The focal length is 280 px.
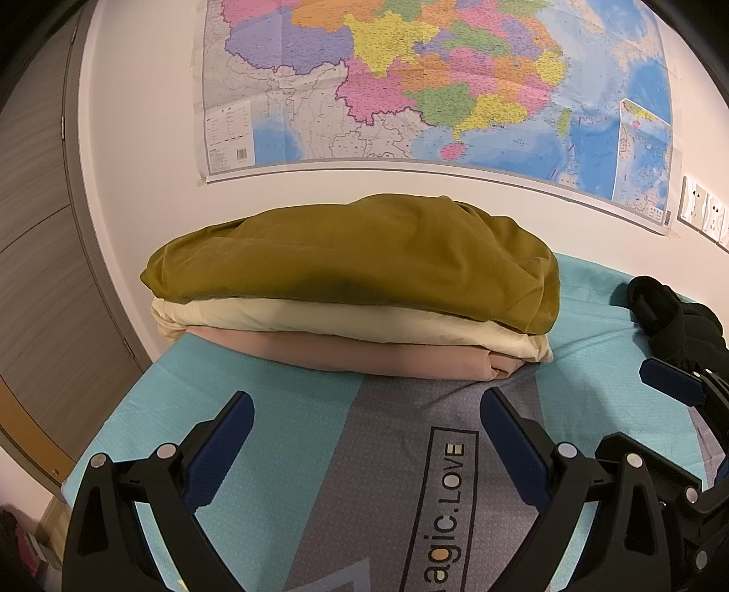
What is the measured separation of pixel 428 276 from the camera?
211 millimetres

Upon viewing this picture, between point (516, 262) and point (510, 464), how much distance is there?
20.6 cm

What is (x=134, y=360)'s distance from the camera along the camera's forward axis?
3.302 feet

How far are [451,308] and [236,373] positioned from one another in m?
0.21

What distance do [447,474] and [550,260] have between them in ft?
0.77

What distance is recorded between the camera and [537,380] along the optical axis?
0.748 ft

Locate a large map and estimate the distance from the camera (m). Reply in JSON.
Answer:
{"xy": [433, 82], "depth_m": 0.299}

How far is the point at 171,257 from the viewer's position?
0.28 metres

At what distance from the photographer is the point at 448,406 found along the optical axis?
215 millimetres

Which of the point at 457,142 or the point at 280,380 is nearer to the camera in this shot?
the point at 280,380

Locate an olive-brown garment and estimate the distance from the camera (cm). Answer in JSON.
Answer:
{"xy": [356, 260], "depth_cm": 22.1}

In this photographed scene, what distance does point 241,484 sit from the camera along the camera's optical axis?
16.2 cm

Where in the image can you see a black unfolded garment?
(670, 314)

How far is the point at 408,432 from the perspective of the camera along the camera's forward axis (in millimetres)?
200

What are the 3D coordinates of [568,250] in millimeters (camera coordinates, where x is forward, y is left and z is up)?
(377, -345, 100)

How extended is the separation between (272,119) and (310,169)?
4.92 inches

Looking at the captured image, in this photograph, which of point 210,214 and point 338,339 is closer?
point 338,339

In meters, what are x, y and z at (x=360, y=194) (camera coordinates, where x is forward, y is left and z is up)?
(0.450, 0.008, 0.196)

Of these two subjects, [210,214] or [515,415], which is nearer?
[515,415]

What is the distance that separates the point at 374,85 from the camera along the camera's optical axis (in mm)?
328
